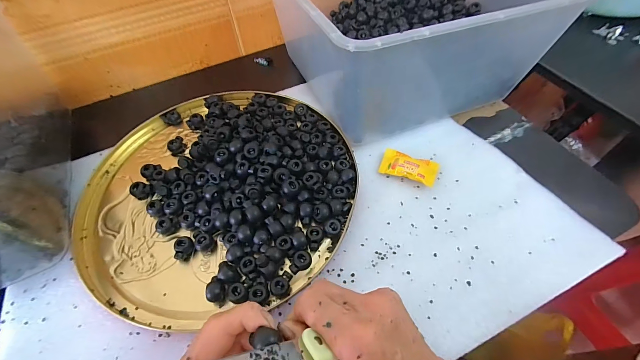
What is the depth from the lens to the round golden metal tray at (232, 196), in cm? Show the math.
Opposite edges: (75, 210), (352, 210)
Physical size across the view ≈ 30.5 cm
Size in the image = 352 - 75 = 277 px
Focal length ≈ 290 px
Depth = focal length · physical size / size in the image = 290 · 30.5 / 277 = 31.9 cm
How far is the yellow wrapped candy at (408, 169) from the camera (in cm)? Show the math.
Opposite edges: (381, 159), (437, 175)
Physical size across the view ≈ 6.5 cm
Size in the image = √((437 - 381)² + (175 - 159)²) = 58 px
Depth = focal length · physical size / size in the image = 290 · 6.5 / 58 = 32.5 cm
